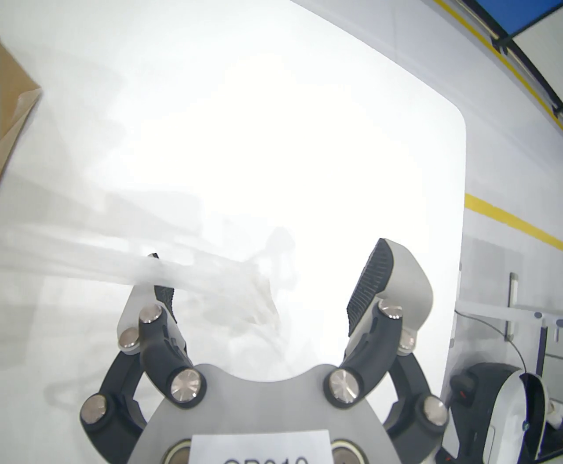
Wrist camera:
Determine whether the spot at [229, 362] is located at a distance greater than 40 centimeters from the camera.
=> Nope
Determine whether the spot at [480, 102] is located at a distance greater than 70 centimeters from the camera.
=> Yep
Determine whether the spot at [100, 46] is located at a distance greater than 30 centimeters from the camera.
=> Nope
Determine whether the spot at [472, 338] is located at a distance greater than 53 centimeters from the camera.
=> Yep
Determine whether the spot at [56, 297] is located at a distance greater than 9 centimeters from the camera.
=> Yep
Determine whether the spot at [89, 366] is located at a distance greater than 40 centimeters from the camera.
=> Nope
